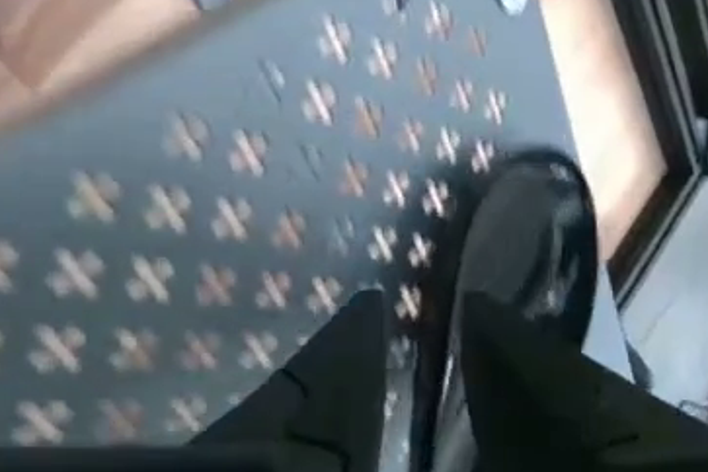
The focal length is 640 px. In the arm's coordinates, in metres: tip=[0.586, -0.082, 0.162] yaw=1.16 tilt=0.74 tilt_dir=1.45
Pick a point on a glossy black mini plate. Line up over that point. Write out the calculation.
Glossy black mini plate: at (529, 235)
Spot straight below the gripper: (360, 293)
Offset right in the image ≈ 0.043 m
Offset up in the image ≈ 0.007 m
Image right, in the arm's axes = (cos(yaw), sin(yaw)) = (cos(1.16), sin(1.16)) = (0.399, 0.917)
Image up, in the arm's axes = (-sin(yaw), cos(yaw)) = (-0.917, 0.399)
Move = offset right × image right + offset up × image up = 0.043 × (0.399, 0.917) + 0.007 × (-0.917, 0.399) = (0.011, 0.042) m
New position = tip + move = (0.586, -0.082) + (0.011, 0.042) = (0.597, -0.040) m
Length of the move = √(0.011² + 0.042²) = 0.043 m
Already lined up (within 0.02 m)? 0.043 ≥ 0.02, so no
